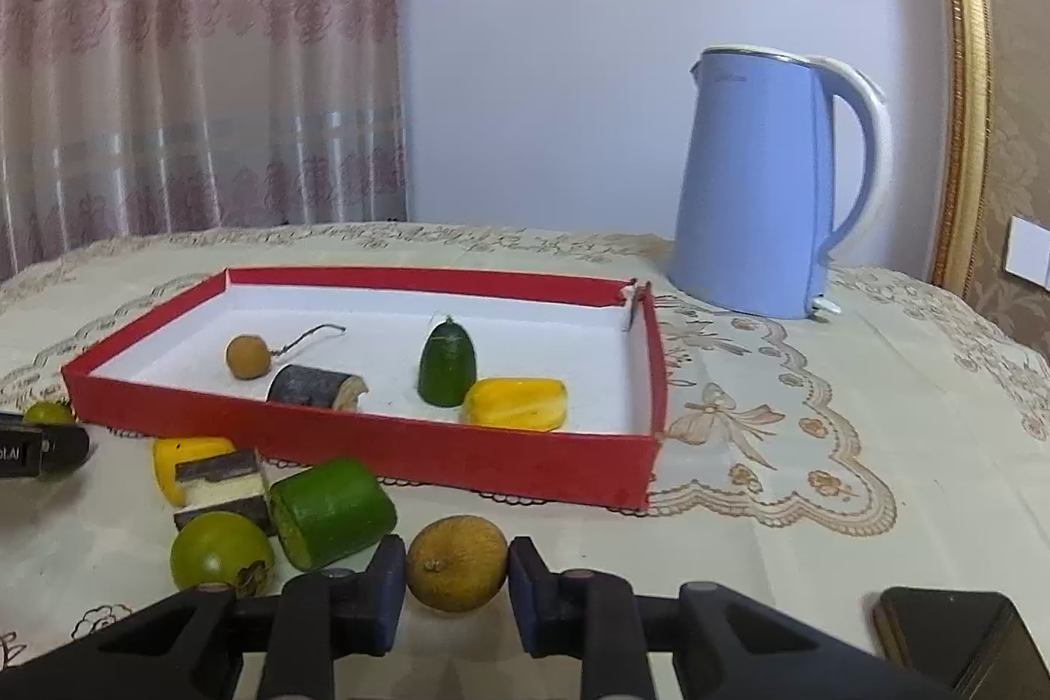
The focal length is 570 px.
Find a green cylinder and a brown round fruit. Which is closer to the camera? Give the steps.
Green cylinder: at (332, 511), depth: about 18.4 cm
Brown round fruit: at (456, 564), depth: about 13.2 cm
Depths: 13.2 < 18.4
Closer: brown round fruit
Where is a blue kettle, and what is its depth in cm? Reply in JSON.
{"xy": [769, 189], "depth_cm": 38.4}
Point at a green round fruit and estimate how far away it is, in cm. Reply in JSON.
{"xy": [221, 556], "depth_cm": 16.0}
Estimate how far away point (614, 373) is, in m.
0.32
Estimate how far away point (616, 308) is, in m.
0.36
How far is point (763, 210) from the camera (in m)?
0.39
